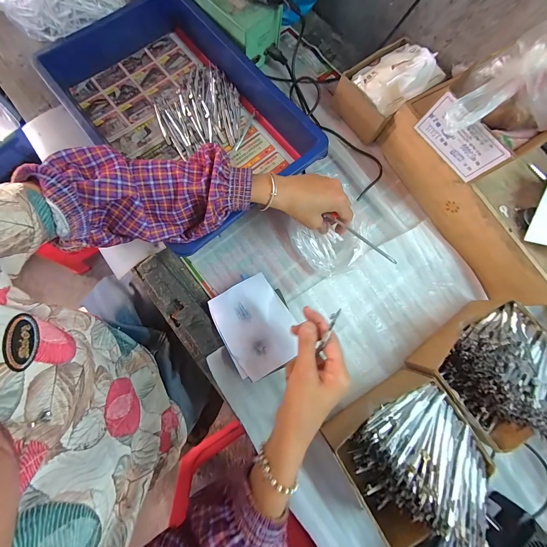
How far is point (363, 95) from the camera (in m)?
0.417
